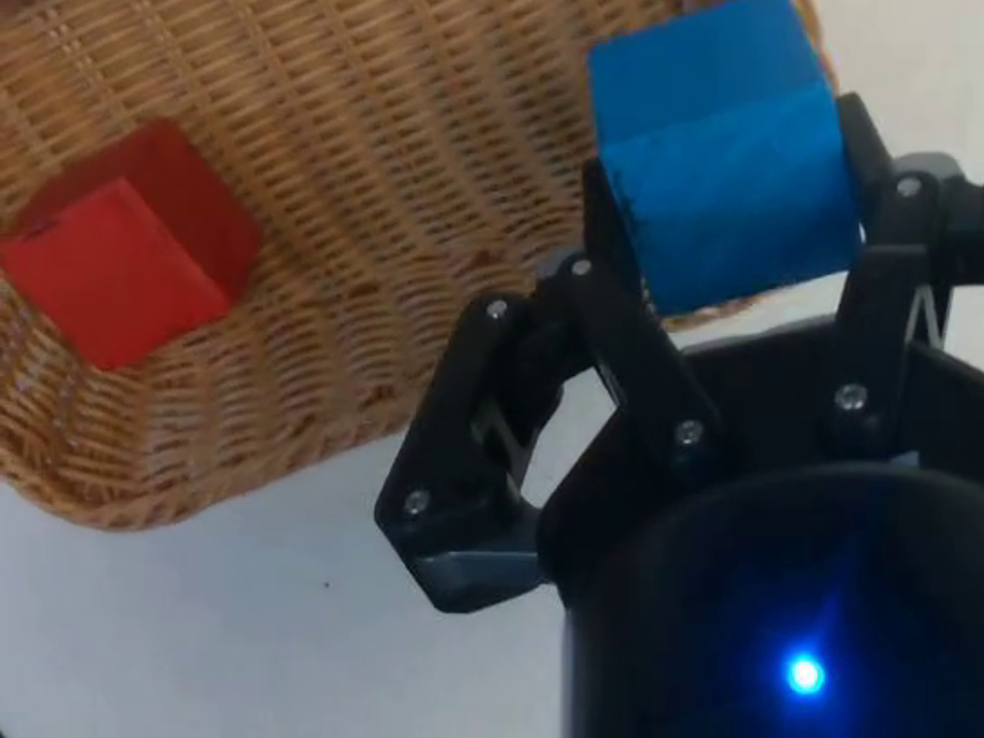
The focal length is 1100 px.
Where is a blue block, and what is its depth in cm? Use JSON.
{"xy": [720, 145], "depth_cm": 20.4}
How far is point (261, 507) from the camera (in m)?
0.457
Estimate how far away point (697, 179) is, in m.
0.208
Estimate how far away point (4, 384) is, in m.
0.365
